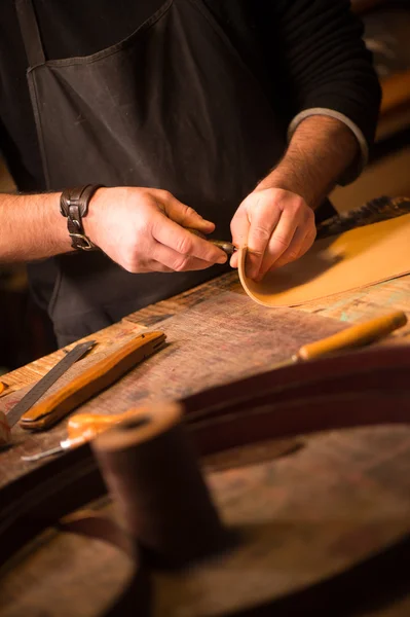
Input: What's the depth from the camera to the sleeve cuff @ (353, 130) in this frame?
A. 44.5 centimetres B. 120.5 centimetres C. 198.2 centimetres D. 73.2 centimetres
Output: B
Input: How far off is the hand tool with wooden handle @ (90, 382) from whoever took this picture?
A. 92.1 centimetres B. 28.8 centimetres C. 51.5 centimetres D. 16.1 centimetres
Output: A
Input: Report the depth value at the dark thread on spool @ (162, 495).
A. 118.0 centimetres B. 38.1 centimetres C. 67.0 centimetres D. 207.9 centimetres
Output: C
